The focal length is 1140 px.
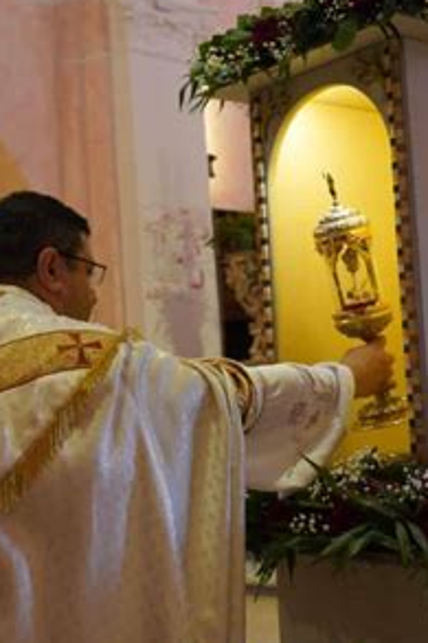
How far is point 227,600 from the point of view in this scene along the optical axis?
2291mm

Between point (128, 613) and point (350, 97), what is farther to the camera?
point (350, 97)

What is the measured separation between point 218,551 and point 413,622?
576 mm

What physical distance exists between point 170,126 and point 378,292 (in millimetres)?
5124

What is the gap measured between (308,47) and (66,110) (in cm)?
534

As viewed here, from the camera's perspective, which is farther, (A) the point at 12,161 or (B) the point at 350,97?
(A) the point at 12,161

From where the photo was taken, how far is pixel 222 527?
7.59 feet

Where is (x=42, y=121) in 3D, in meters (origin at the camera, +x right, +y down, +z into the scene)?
(-1.16, -1.37, 7.88)

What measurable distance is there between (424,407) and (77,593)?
889mm

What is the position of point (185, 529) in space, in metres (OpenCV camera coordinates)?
(-0.05, 0.41, 2.32)

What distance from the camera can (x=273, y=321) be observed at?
10.2 feet

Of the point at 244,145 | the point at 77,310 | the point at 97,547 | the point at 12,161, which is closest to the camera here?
the point at 97,547

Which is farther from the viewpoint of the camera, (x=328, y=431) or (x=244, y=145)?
(x=244, y=145)

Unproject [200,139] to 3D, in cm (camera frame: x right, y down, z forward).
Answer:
(-9, -130, 809)

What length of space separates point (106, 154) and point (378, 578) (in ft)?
18.0

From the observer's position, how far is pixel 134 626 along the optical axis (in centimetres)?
225

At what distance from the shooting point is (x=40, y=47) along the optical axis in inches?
311

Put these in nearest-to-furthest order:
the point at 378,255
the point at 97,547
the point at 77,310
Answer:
the point at 97,547, the point at 77,310, the point at 378,255

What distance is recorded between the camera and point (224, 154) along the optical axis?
32.8 feet

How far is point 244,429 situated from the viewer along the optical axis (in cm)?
249

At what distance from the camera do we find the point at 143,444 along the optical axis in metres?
2.29

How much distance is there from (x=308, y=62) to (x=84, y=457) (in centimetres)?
124

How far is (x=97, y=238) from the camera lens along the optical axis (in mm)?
7726
